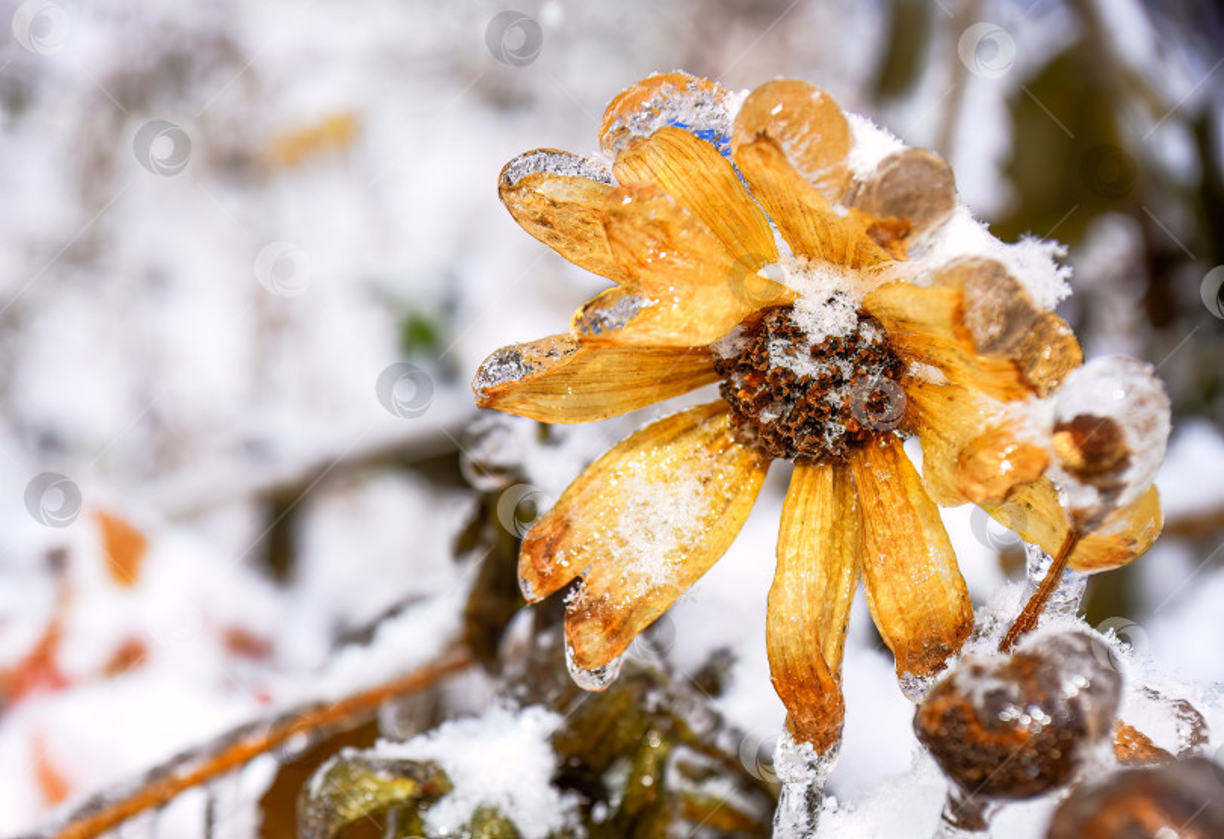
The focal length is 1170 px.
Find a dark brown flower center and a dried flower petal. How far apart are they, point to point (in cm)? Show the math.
Dark brown flower center: at (812, 383), depth ≈ 10.4 cm
Dried flower petal: at (942, 337), depth ≈ 9.2 cm
Offset in the image plane ≈ 0.9 cm
Depth offset = 10.4 - 9.2 = 1.2 cm
Distance = √(offset in the image plane² + depth offset²) = √(0.9² + 1.2²) = 1.5 cm
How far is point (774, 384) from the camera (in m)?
0.105
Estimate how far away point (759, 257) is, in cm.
10.3
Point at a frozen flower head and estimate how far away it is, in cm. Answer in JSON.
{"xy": [800, 381], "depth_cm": 10.4}
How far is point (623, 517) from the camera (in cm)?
10.4
